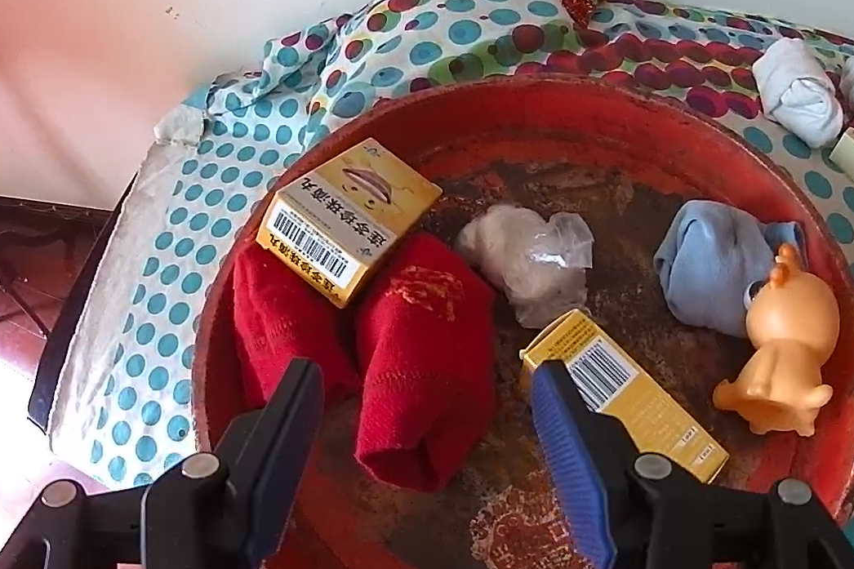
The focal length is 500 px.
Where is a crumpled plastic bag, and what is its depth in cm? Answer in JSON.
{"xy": [528, 255], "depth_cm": 21.8}
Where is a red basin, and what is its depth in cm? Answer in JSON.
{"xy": [598, 104], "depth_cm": 28.3}
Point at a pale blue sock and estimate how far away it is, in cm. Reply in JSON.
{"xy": [712, 263], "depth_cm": 20.2}
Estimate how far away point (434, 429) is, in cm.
18.6
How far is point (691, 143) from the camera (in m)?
0.262
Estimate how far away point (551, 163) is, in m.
0.290
